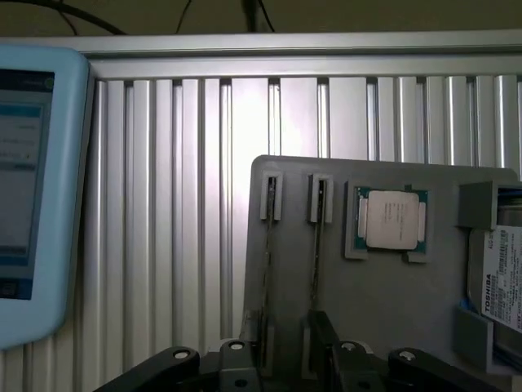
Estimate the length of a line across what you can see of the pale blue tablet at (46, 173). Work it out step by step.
Real span: about 20.7 cm
Edges: (46, 47), (46, 334)
Span in pixels = 334 - 47 = 287 px
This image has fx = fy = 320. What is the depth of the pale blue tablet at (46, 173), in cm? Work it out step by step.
Distance from the camera = focal length * real span / span in pixels = 320 * 20.7 / 287 = 23.1 cm
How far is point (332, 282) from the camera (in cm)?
24.7
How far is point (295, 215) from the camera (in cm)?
24.9
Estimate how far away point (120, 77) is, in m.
0.265
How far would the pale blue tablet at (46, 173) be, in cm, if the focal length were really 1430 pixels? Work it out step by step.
Distance from the camera = focal length * real span / span in pixels = 1430 * 20.7 / 287 = 103.1 cm
